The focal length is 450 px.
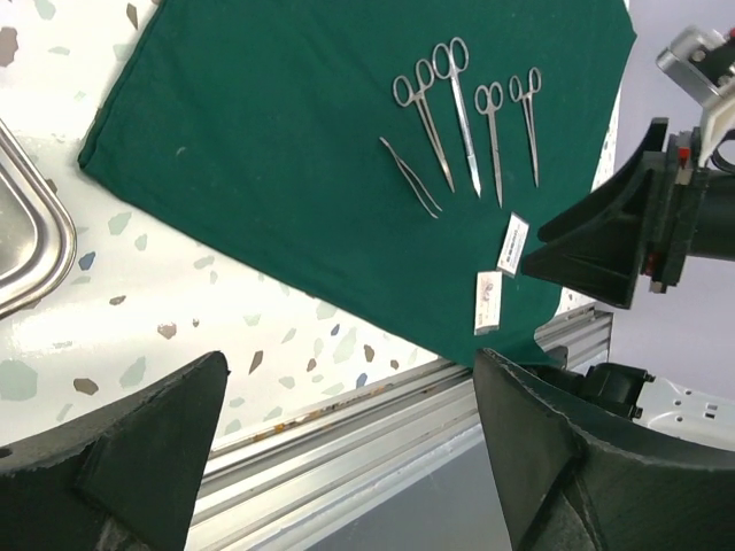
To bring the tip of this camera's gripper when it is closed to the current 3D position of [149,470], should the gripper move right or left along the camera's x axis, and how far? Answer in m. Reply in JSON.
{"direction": "left", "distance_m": 0.039}

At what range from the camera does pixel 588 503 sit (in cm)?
7.2

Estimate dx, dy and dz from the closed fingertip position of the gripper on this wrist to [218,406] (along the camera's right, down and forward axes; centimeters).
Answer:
(-3.9, 1.5, -1.2)

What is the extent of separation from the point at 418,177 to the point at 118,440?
0.37 metres

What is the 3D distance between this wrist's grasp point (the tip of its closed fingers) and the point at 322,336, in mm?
225

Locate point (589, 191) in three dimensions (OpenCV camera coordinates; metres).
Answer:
(0.331, -0.136, 0.686)

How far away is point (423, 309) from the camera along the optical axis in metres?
0.45

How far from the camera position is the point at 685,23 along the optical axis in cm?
68.6

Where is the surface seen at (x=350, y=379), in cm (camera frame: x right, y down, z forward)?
(-2.1, 8.9, 39.7)

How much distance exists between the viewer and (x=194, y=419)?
118mm

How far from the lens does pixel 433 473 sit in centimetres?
49.8

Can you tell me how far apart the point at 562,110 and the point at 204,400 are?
614mm

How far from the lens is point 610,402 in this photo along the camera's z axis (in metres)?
0.51

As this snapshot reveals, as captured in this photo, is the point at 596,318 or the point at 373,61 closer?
the point at 373,61

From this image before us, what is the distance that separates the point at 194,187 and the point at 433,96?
246mm

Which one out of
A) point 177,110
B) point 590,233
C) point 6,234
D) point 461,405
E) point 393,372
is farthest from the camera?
point 461,405

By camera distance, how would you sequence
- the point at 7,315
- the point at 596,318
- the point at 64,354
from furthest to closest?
the point at 596,318 > the point at 64,354 > the point at 7,315

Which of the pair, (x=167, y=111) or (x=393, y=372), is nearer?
(x=167, y=111)

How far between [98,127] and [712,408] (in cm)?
57.6

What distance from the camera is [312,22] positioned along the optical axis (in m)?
0.32

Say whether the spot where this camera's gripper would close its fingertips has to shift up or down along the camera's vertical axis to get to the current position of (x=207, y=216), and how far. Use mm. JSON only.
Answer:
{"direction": "up", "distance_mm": 65}

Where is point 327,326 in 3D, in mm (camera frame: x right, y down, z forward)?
(-39, 39, 371)

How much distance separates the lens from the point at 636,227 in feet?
0.92

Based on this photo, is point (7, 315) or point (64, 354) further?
point (64, 354)

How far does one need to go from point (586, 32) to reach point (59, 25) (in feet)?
2.06

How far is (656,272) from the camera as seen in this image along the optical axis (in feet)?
0.97

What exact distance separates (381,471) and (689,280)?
0.61m
